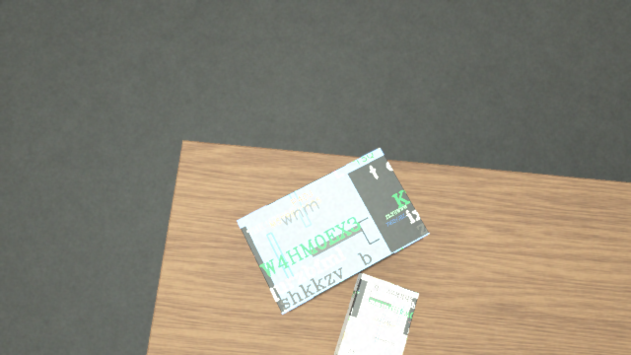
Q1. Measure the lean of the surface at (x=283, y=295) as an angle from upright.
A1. Around 90°

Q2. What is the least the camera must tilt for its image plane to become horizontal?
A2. Around 13°

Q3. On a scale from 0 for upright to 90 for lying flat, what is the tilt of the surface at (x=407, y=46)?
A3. Around 90°

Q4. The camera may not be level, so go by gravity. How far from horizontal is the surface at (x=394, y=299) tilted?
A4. Around 0°

